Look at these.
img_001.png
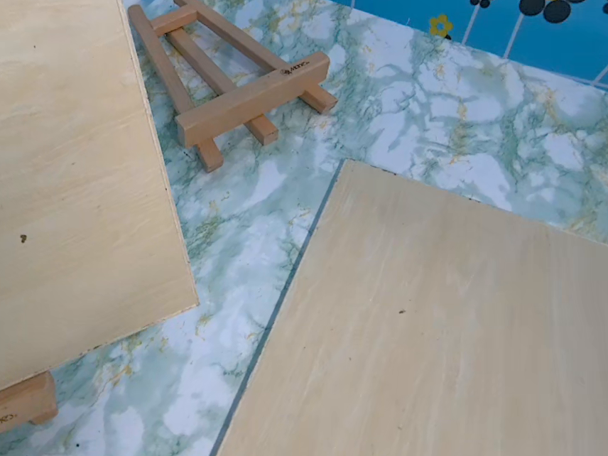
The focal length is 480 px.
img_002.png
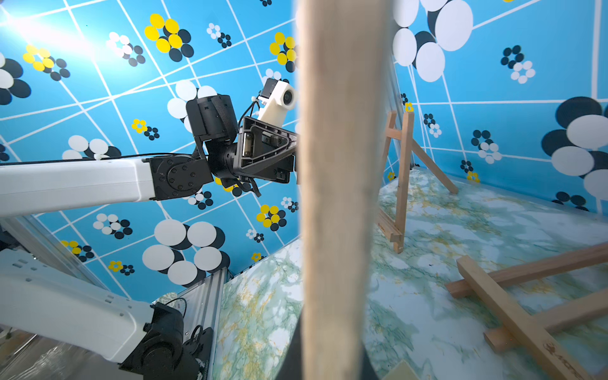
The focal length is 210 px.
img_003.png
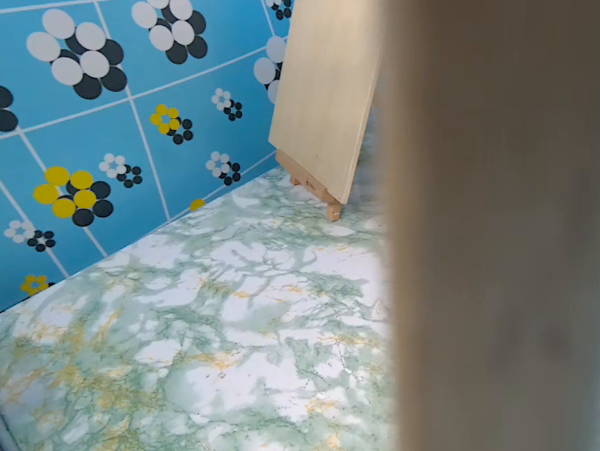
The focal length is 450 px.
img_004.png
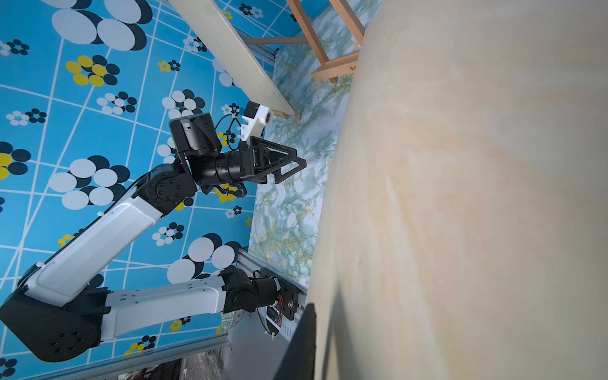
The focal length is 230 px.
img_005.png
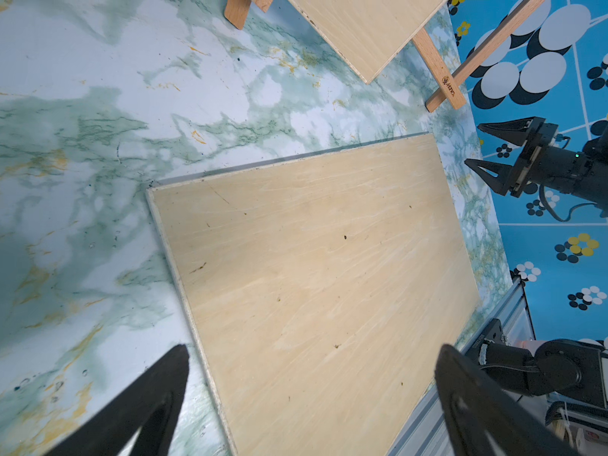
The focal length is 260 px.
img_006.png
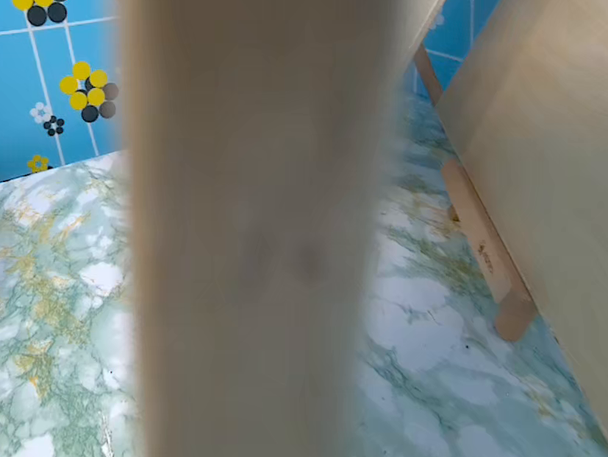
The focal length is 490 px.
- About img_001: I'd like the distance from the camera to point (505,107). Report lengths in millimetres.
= 606
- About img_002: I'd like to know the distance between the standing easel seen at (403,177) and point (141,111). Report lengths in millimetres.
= 655
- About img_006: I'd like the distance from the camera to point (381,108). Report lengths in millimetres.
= 54
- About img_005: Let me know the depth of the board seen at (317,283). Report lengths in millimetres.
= 252
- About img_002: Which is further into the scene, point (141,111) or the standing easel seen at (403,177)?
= point (141,111)
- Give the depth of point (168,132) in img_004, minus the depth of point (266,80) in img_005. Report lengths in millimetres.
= 518
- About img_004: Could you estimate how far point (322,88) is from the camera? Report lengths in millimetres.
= 552
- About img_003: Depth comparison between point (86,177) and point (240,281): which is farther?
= point (86,177)
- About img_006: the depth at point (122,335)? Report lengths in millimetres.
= 425
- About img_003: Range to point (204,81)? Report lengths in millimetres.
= 878
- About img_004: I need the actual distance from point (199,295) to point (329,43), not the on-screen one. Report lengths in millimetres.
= 611
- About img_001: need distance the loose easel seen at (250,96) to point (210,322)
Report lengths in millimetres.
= 230
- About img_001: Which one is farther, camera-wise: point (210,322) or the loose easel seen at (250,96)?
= loose easel seen at (250,96)
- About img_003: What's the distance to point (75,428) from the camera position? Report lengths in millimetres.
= 519
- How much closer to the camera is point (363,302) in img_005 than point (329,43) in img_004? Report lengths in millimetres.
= 263
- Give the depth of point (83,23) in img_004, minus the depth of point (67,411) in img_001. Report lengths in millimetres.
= 313
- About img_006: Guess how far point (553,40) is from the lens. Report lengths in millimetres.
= 498
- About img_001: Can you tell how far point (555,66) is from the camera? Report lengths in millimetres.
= 702
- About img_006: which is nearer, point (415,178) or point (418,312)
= point (418,312)
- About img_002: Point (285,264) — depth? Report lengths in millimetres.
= 573
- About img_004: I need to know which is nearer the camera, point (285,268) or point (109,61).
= point (285,268)
